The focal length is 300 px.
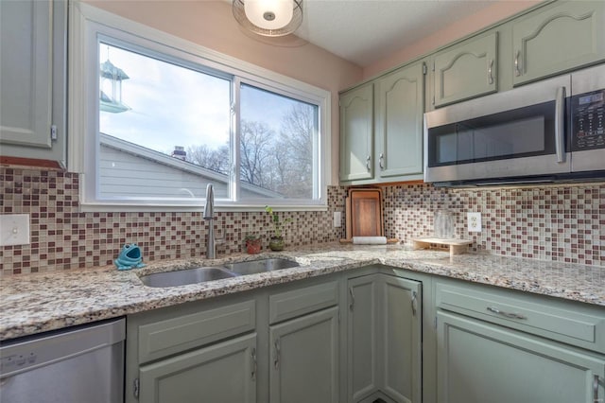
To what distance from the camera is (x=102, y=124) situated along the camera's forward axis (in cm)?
151

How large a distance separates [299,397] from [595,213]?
5.71 ft

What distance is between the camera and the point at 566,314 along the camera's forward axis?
111 centimetres

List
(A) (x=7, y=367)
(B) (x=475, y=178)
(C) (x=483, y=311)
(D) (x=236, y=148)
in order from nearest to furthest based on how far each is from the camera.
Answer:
1. (A) (x=7, y=367)
2. (C) (x=483, y=311)
3. (B) (x=475, y=178)
4. (D) (x=236, y=148)

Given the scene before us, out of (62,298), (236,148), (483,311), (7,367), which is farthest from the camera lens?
(236,148)

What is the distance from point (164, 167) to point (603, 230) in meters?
2.34

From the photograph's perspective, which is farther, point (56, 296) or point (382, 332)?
point (382, 332)

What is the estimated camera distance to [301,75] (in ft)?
7.54

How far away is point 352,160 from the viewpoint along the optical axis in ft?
7.84

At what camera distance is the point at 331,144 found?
2.49 m

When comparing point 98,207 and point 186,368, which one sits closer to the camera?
point 186,368

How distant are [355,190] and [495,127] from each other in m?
1.17

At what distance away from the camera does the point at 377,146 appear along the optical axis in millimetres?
2188

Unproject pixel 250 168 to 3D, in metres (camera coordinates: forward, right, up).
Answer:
(2.05, -0.36, 0.23)

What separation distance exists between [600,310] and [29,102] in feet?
6.93

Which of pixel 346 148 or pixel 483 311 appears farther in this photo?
pixel 346 148

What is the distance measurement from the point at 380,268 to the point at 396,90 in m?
1.22

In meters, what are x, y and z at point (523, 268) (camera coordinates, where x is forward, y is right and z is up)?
(1.48, 1.10, -0.33)

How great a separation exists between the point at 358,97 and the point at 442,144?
87 centimetres

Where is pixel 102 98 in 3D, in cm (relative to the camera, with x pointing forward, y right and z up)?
(150, -102, 52)

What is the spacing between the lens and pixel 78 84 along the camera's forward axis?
1.38 meters

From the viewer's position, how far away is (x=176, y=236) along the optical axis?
65.3 inches

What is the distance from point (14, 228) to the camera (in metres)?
1.23
